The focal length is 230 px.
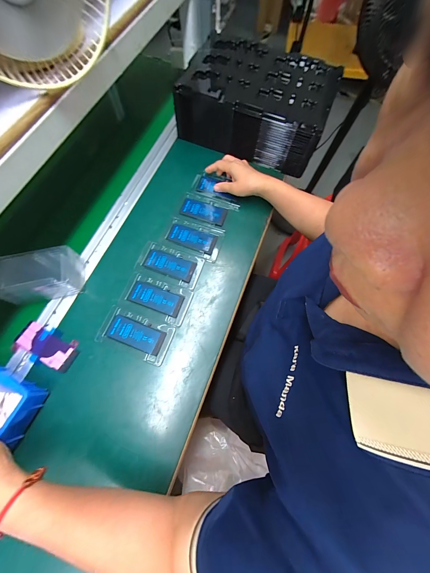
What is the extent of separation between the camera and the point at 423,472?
12.6 cm

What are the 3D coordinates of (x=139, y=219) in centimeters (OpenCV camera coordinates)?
(-17.1, -15.3, 52.5)

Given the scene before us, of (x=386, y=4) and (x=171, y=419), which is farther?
(x=386, y=4)

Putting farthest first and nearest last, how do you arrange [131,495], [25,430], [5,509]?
1. [25,430]
2. [131,495]
3. [5,509]

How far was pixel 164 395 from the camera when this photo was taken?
0.40 metres

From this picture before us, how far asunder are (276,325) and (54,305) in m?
0.41

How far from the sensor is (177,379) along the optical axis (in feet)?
1.33

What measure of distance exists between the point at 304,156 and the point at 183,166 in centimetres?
28.7

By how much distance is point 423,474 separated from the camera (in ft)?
0.41

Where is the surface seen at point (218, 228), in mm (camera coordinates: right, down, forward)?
(9, -128, 510)

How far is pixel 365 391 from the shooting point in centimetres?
15.2

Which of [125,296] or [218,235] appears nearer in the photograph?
[125,296]

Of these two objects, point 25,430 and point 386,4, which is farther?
point 386,4

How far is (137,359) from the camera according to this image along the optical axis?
413 mm

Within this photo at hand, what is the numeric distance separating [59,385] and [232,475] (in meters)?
0.47

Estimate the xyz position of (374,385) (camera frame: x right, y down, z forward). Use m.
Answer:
(0.104, 0.064, 0.150)

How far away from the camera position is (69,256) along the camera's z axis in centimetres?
43.7

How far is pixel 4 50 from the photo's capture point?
29.4 cm

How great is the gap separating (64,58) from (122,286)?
345 mm

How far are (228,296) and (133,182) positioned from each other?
0.36 meters

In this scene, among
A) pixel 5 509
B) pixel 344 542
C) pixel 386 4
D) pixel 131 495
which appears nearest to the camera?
pixel 344 542

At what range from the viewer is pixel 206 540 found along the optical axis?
0.21m

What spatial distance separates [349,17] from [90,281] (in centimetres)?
247.7
